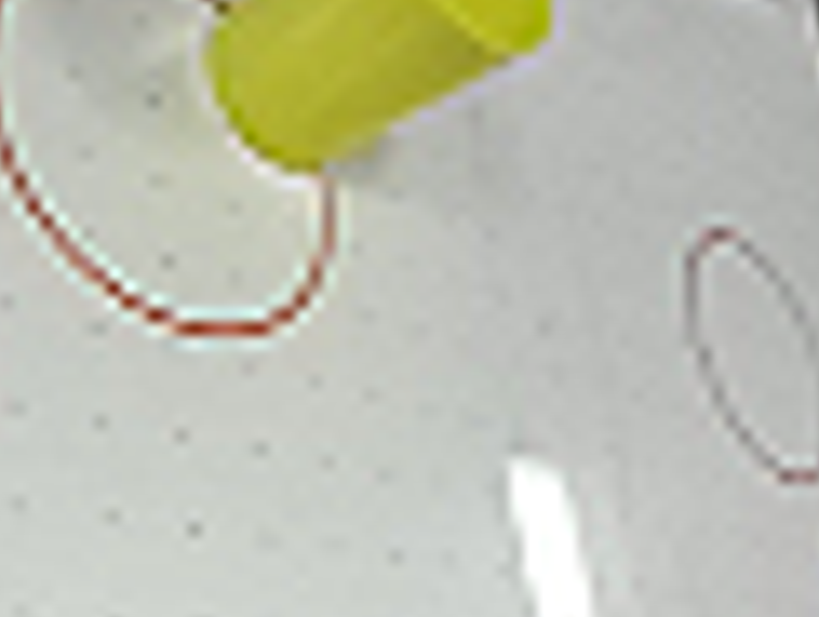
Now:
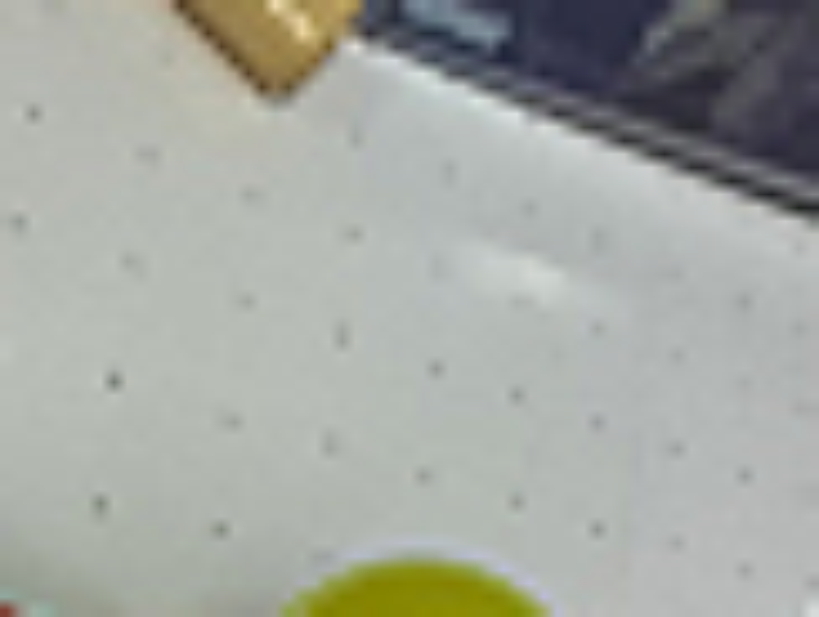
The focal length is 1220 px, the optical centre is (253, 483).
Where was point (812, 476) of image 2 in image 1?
[555, 5]
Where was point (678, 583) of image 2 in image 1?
hidden
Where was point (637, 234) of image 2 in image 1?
out of view
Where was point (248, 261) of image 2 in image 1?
out of view
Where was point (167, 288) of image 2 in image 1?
out of view
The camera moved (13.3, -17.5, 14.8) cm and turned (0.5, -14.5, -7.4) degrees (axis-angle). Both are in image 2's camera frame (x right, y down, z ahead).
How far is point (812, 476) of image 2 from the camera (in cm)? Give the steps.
Match in image 1: (555, 5)
Lens distortion: small
With the camera's turn undone = (555, 5) rotated by (-0.5, 14.5, 7.4) degrees = (978, 34)
Shift in y = 34 - 476 = -442 px
Pixels from centre = 34 - 483 = -449 px
Depth = (focal length * move down - pixels from centre * move ahead) / shift = (1220 * (-17.5) - (-449) * 14.8) / (-442) = (-21350 - (-6645.2)) / (-442) = -14704.8 / (-442) = 33.3 cm
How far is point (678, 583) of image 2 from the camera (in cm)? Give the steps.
Match in image 1: hidden, so can't triangulate
Estimated depth ~ 30.0 cm
